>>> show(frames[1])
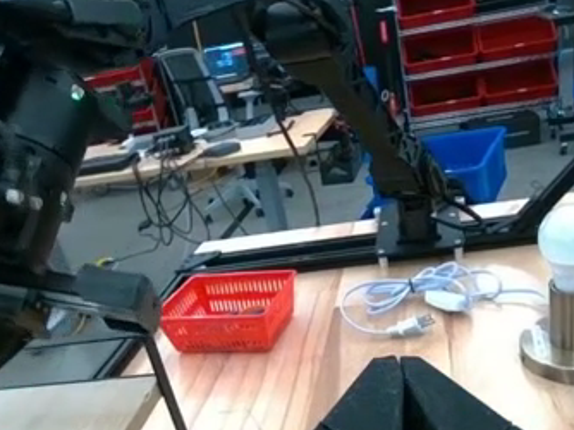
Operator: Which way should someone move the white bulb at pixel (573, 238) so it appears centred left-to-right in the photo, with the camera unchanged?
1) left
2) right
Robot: 1
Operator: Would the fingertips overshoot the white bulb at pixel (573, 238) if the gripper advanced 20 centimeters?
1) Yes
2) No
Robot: 2
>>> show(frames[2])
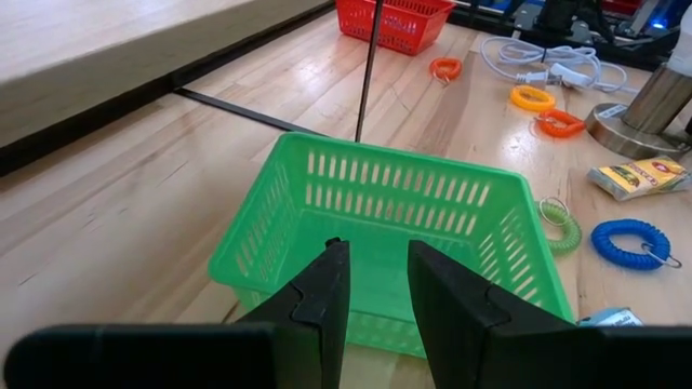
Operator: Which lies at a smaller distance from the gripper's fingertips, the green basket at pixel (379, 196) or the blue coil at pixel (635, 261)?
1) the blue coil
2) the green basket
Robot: 2
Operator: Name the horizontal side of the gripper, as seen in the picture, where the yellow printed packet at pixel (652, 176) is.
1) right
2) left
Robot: 1
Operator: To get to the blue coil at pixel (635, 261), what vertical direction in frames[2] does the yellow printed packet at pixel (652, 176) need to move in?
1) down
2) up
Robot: 1
